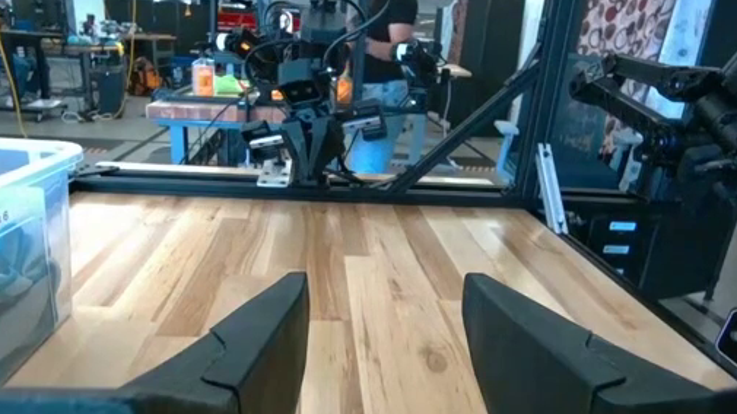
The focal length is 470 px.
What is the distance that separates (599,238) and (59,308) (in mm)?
789

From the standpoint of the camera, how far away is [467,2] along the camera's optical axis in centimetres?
439.9

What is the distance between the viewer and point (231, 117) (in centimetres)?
173.9

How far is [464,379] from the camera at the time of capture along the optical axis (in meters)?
0.374

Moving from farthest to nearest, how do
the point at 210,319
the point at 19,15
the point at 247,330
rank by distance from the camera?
the point at 19,15 > the point at 210,319 > the point at 247,330

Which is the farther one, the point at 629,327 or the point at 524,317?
the point at 629,327

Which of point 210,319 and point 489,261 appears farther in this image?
point 489,261

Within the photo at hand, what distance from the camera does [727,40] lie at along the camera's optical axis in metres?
2.068

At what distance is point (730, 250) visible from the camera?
270.4 centimetres

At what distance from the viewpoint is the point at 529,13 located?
4434mm

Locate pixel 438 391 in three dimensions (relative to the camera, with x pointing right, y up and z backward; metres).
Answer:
(0.053, -0.140, -0.358)

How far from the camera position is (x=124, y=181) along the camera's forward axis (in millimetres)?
725

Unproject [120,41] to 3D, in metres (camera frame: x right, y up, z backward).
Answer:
(-2.387, 1.592, -4.449)

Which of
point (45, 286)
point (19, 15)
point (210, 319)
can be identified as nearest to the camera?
point (45, 286)

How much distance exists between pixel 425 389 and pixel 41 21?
17.742 feet

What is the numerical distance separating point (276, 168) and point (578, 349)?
0.779 m

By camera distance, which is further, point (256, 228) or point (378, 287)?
point (256, 228)

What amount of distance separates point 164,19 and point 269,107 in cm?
343.2

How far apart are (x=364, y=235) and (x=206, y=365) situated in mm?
577

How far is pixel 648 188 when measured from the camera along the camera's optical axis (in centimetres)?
82.7

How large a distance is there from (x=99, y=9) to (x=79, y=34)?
310 millimetres

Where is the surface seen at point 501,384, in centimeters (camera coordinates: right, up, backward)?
(2.4, -3.2, -8.6)

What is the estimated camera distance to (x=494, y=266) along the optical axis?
22.79 inches
